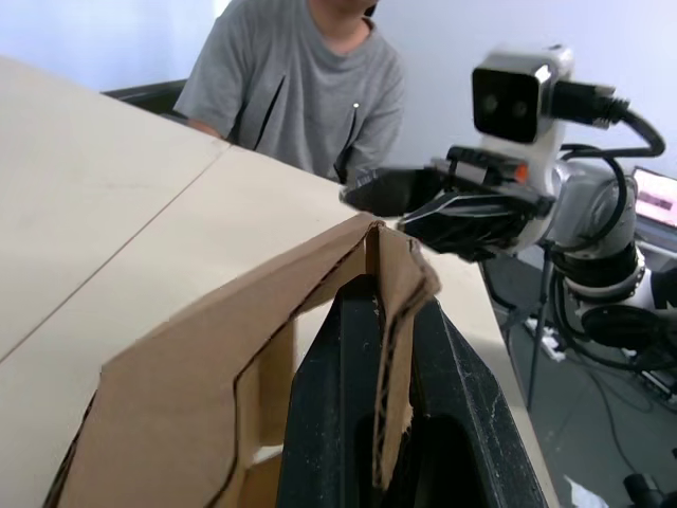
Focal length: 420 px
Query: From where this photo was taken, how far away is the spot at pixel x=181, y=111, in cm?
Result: 90.0
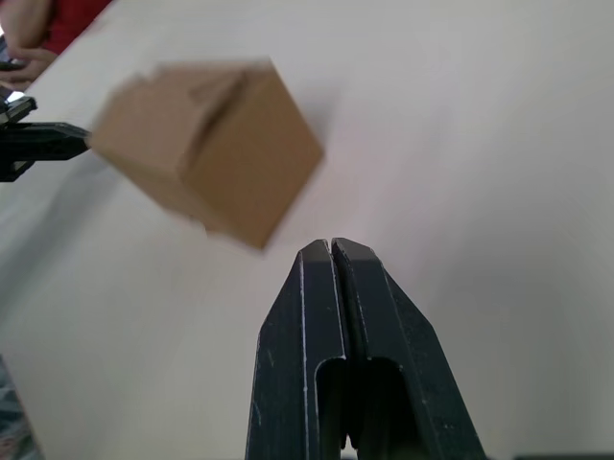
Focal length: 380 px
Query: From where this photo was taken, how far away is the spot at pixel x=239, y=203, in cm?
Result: 18.2
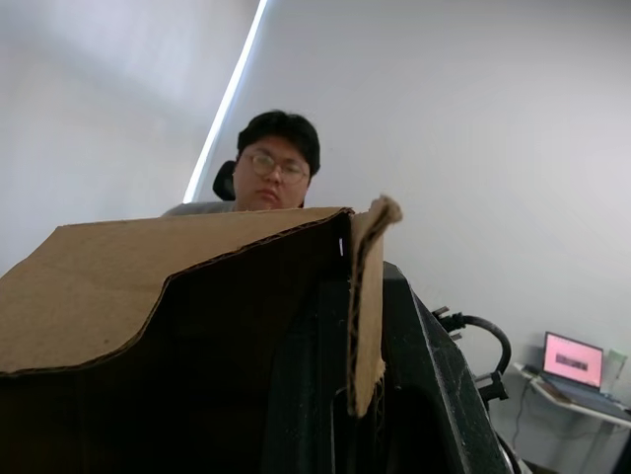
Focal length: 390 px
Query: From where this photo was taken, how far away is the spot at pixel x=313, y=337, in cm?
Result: 6.8
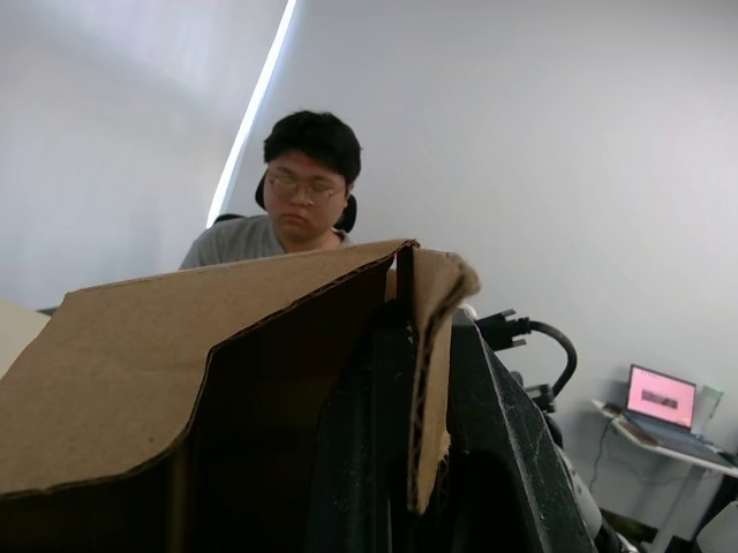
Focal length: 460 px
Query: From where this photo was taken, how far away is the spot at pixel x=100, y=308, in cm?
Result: 9.1
